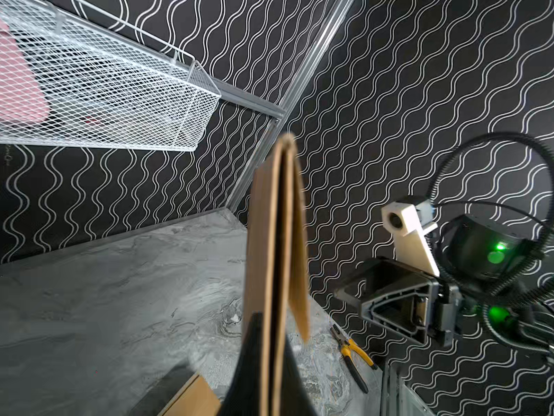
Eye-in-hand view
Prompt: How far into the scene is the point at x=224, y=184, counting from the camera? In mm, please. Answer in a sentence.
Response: The point at x=224, y=184 has a depth from the camera of 854 mm.

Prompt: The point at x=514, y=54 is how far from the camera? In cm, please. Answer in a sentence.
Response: Seen from the camera, the point at x=514, y=54 lies at a depth of 52.1 cm.

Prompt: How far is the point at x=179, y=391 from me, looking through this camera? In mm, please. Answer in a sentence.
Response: The estimated depth of the point at x=179, y=391 from the camera is 401 mm.

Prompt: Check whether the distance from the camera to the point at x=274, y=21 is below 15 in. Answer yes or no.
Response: No

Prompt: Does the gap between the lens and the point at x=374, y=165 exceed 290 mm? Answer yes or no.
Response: Yes

